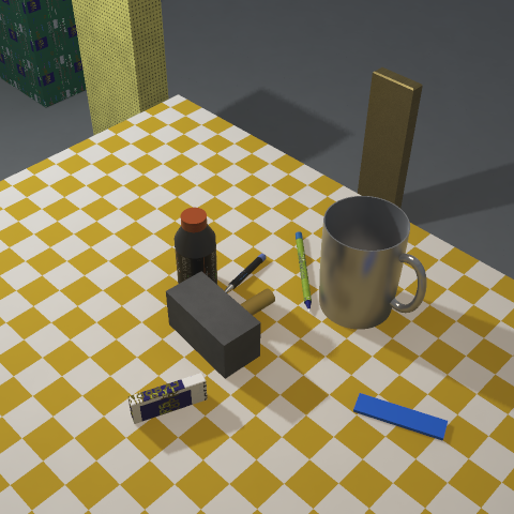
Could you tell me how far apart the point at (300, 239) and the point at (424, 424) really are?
30.7 cm
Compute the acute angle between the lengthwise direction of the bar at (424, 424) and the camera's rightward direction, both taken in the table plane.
22 degrees
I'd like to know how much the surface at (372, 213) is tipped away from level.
90 degrees
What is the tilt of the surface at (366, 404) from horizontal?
0 degrees
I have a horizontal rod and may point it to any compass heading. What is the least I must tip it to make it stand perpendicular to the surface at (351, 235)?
1 degree
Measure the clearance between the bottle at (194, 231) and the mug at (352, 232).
12.4 cm
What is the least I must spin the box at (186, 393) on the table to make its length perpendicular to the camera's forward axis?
23 degrees
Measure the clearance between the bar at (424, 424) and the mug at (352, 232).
9.5 cm
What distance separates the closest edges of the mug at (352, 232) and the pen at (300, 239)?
1.0 cm
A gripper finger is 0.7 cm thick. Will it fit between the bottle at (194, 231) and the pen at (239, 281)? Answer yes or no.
Yes
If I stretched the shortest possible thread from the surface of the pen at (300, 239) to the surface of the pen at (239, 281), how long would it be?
4.1 cm
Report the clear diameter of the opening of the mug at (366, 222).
9.2 cm
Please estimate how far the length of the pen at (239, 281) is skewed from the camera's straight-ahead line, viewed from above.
35 degrees
